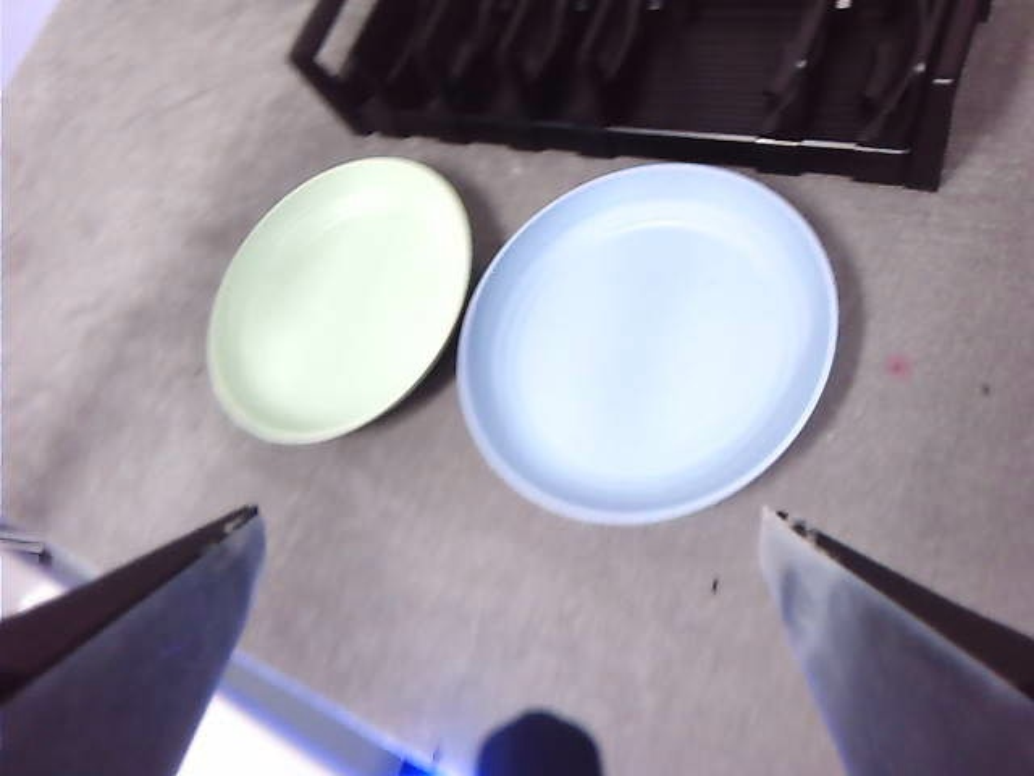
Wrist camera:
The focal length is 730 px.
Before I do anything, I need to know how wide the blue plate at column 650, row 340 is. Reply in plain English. 20.4cm, roughly.
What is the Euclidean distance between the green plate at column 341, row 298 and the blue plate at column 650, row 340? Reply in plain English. 22.1cm or so.
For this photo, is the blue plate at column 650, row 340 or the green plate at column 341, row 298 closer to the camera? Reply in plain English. The blue plate is closer.
